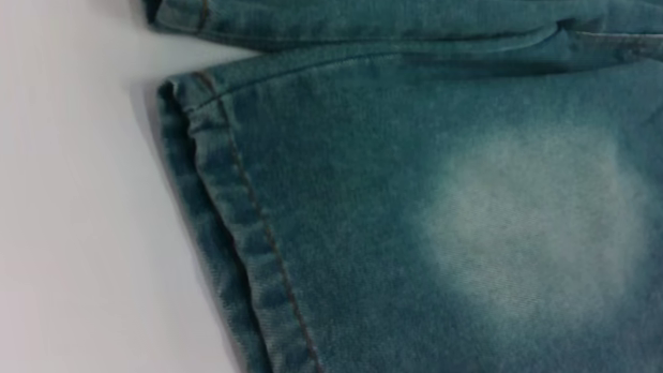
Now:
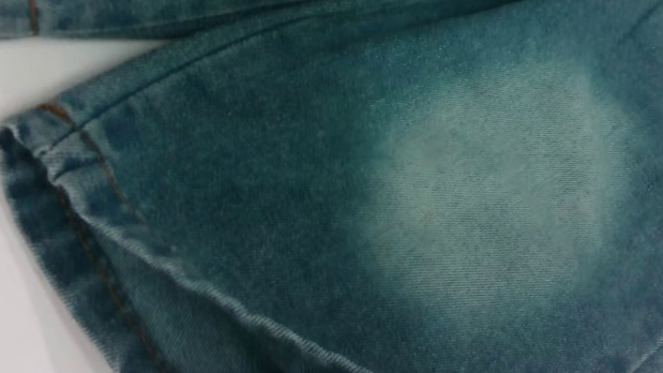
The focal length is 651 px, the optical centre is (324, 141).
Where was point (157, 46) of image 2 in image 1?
[279, 53]
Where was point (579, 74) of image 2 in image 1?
[609, 144]
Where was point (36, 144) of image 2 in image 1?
[188, 102]
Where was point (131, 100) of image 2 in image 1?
[256, 85]
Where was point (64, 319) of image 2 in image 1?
[194, 242]
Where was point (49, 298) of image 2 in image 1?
[185, 222]
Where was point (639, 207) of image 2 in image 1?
[657, 267]
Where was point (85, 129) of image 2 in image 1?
[221, 99]
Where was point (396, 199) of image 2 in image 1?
[453, 211]
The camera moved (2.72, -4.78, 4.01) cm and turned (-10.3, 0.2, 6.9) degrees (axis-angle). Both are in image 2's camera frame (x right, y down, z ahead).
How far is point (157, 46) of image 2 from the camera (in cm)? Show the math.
In image 1: (279, 53)
Lens distortion: small
Without the rotation = (279, 53) rotated by (10.3, -0.2, -6.9) degrees = (257, -64)
Shift in y = -64 - 46 = -110 px
Pixels from centre = -64 - 141 = -205 px
Depth = (focal length * move down - pixels from centre * move ahead) / shift = (651 * (-4.78) - (-205) * 4.01) / (-110) = (-3111.78 - (-822.05)) / (-110) = -2289.73 / (-110) = 20.8 cm
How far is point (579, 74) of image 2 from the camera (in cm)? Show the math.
In image 1: (609, 144)
Lens distortion: small
Without the rotation = (609, 144) rotated by (10.3, -0.2, -6.9) degrees = (603, -9)
Shift in y = -9 - 74 = -83 px
Pixels from centre = -9 - 141 = -150 px
Depth = (focal length * move down - pixels from centre * move ahead) / shift = (651 * (-4.78) - (-150) * 4.01) / (-83) = (-3111.78 - (-601.5)) / (-83) = -2510.28 / (-83) = 30.2 cm
